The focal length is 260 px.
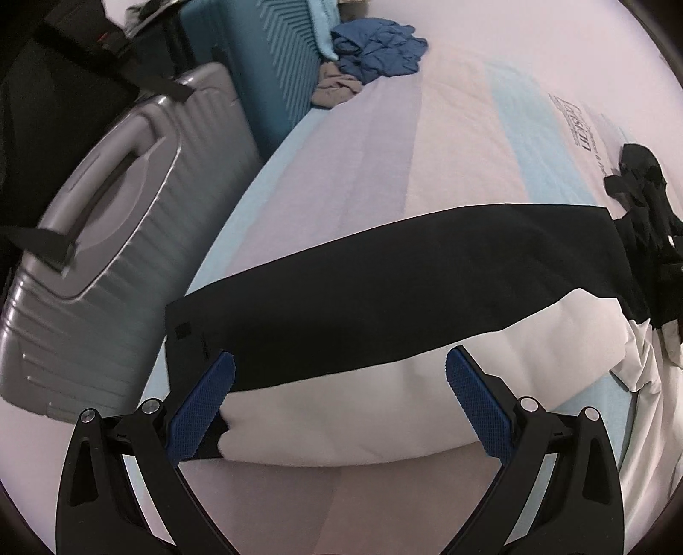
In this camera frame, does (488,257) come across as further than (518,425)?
Yes

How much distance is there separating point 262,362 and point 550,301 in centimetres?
21.5

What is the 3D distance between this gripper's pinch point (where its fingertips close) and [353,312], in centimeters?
4.8

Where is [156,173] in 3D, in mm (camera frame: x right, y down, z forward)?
(-181, -106, 199)

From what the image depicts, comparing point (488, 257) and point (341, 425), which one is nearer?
point (341, 425)

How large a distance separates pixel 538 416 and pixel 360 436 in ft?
0.348

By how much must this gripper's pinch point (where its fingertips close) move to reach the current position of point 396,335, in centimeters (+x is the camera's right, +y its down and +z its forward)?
(3.7, 0.0, 3.3)

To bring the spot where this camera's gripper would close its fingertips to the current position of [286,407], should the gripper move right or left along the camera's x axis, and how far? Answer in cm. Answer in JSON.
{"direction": "left", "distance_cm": 3.2}

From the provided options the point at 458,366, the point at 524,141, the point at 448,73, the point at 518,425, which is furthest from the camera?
the point at 448,73

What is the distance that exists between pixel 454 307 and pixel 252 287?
14.8 centimetres

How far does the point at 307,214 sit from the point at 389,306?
13.3cm

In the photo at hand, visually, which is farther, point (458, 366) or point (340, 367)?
point (340, 367)

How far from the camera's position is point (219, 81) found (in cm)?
22.4

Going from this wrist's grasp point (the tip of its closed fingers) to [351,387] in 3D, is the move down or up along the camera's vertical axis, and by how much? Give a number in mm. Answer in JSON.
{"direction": "down", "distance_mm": 29}

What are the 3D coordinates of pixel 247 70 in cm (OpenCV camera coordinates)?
(-12.6, -28.8, 26.0)

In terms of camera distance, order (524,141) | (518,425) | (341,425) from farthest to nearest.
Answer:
(524,141), (341,425), (518,425)

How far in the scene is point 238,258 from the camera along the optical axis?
24.1 cm

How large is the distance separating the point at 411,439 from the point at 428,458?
0.022 meters

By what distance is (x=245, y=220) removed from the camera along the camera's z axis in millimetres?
283

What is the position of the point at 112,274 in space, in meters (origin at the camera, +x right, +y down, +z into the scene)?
(-0.207, -0.006, 0.175)

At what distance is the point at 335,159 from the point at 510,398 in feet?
0.989

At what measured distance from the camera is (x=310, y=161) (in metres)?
0.305

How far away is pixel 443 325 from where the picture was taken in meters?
0.162

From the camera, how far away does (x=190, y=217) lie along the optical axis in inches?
10.24

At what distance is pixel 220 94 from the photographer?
0.774 ft

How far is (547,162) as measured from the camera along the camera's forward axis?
10.77 inches

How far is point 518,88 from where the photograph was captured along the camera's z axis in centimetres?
35.2
